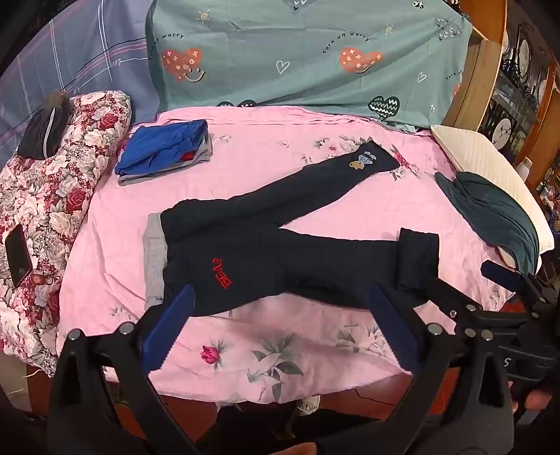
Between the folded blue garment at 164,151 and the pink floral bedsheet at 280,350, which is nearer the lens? pink floral bedsheet
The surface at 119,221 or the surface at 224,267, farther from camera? surface at 119,221
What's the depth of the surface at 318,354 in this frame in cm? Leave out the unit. 25.2
